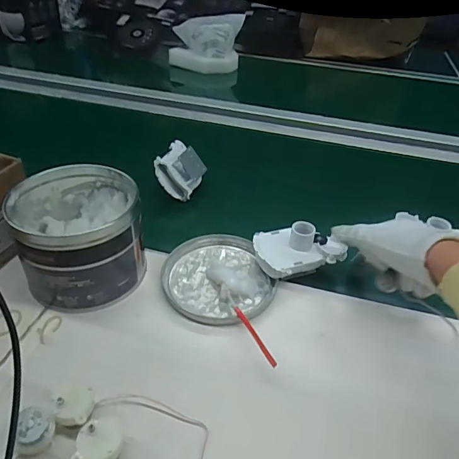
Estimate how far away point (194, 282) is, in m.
0.460
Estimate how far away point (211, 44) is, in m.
1.060
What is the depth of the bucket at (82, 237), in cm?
44.6
